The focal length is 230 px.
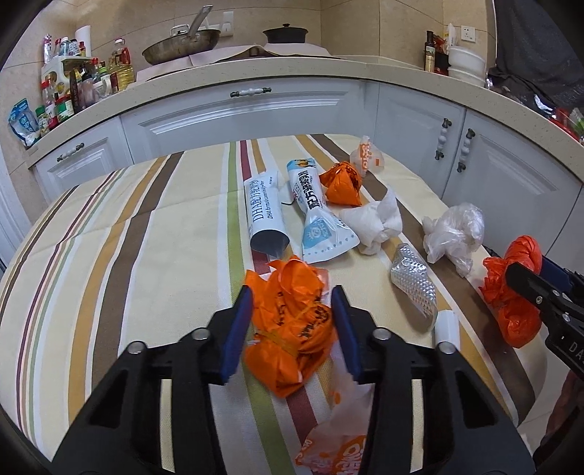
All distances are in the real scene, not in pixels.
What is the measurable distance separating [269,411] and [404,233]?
0.609 ft

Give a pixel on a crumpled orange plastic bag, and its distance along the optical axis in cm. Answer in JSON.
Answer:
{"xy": [292, 329], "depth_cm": 10.3}

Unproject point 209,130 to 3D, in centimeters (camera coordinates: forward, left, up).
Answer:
(57.4, 24.4, 30.7)

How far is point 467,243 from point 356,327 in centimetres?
13.7

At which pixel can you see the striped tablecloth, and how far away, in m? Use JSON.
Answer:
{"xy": [128, 256], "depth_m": 0.180}

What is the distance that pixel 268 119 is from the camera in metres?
0.622

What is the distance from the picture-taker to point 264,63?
48.8cm

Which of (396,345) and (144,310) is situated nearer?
(396,345)

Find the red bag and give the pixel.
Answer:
(511, 318)

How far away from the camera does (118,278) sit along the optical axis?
16.0 centimetres

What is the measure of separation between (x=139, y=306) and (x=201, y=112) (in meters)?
0.582

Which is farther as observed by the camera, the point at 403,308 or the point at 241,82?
the point at 241,82

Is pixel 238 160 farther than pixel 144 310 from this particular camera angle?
Yes

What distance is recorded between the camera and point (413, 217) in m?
0.215

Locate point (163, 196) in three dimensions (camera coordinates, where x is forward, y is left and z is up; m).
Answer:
(0.262, 0.173, 0.053)

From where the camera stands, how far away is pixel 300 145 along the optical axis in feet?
1.227

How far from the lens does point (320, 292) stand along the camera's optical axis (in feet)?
0.398

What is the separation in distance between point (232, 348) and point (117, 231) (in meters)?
0.234

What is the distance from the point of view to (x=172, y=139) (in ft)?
1.794

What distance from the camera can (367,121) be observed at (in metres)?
0.718
